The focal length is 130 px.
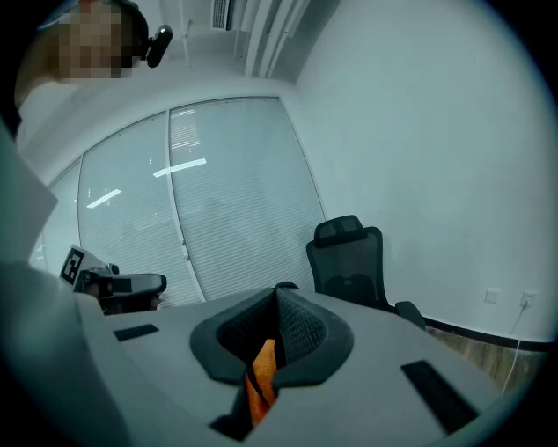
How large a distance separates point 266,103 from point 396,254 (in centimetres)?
171.7

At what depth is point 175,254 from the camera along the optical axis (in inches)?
29.80

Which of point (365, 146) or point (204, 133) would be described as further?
point (204, 133)

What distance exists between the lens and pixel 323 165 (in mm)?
1049

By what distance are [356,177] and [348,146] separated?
0.773 feet

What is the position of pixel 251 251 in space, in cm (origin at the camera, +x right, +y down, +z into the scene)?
(-19.5, 19.6, 91.5)

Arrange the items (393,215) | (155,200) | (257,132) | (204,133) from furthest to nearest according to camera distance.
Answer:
(257,132) > (204,133) > (155,200) > (393,215)

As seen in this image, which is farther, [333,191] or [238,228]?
[333,191]

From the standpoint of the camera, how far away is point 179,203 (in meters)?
0.793

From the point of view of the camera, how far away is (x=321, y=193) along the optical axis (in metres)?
1.124

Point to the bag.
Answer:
[260, 372]

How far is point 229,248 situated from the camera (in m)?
0.872

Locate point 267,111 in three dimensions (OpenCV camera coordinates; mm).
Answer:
(-108, -1103, 1069)

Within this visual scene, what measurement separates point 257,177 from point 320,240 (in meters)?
0.667

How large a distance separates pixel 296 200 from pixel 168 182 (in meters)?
0.984

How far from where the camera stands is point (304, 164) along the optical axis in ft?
3.657

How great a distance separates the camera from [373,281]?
2.208 feet

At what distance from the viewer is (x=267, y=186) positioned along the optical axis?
99.3cm
